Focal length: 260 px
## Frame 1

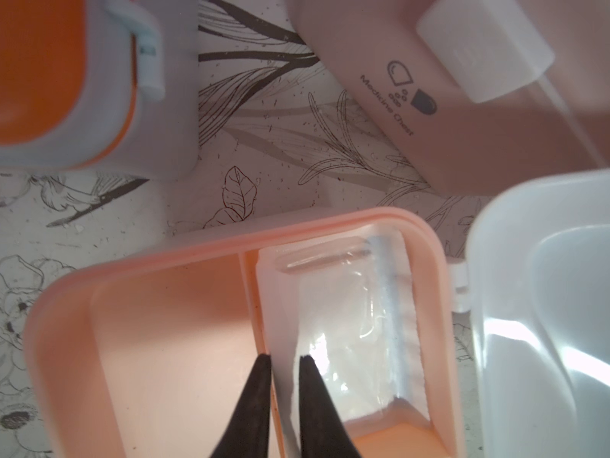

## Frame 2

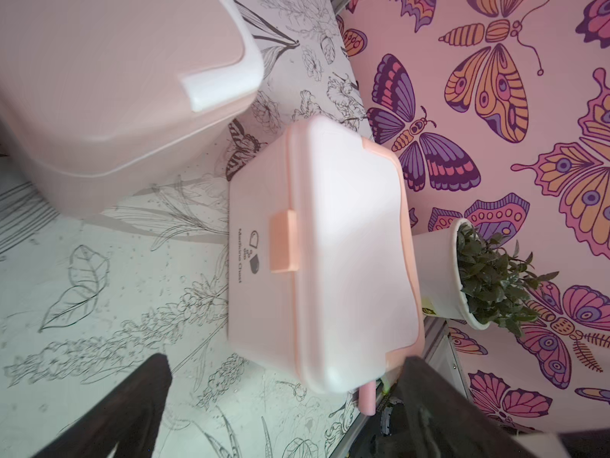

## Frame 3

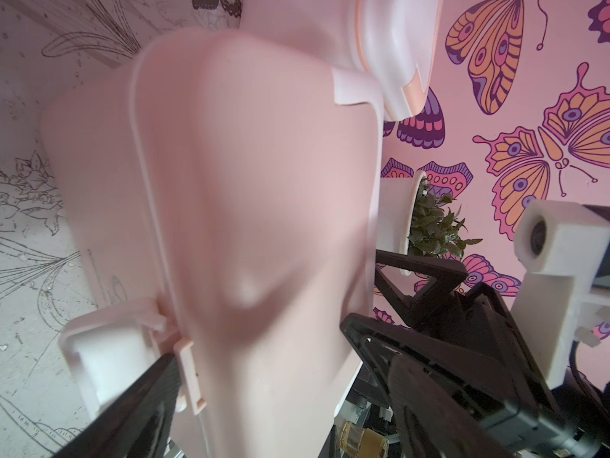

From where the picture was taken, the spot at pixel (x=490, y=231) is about 53 centimetres away.
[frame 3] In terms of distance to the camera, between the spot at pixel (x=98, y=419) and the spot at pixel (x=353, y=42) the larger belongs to the spot at pixel (x=353, y=42).
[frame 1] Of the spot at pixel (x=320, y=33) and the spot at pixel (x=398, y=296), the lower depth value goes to the spot at pixel (x=398, y=296).
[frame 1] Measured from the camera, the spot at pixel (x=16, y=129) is 6 centimetres away.
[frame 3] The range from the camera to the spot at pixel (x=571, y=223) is 13 centimetres.
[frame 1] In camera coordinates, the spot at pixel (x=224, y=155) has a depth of 21 centimetres.
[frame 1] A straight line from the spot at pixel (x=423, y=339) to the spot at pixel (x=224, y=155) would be 18 centimetres long.
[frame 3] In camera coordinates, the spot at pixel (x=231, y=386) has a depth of 9 centimetres.
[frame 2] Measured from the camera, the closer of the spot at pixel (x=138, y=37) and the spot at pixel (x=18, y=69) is the spot at pixel (x=18, y=69).
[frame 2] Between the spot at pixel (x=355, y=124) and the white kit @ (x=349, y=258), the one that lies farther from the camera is the spot at pixel (x=355, y=124).
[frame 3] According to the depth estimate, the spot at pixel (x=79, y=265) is 16 centimetres from the camera.
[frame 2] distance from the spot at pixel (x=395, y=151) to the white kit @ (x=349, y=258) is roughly 48 centimetres
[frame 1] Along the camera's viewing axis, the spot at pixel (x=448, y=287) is 11 centimetres out.
